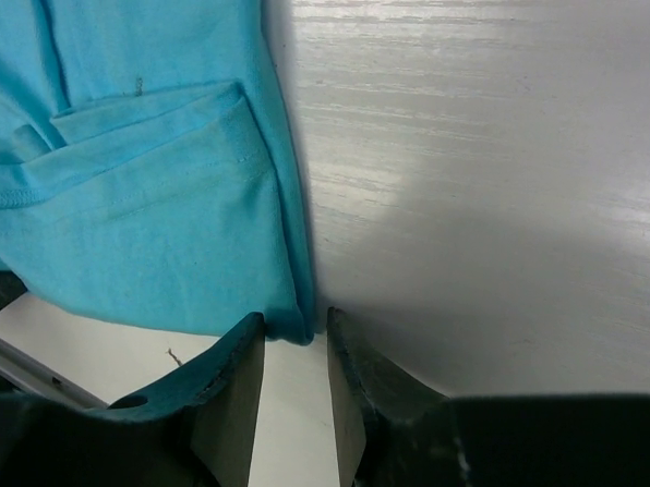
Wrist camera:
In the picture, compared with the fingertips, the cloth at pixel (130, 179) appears higher.
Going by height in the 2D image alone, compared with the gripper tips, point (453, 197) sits higher.
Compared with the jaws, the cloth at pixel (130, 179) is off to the left.
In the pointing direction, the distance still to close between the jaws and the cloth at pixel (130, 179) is 45 millimetres.
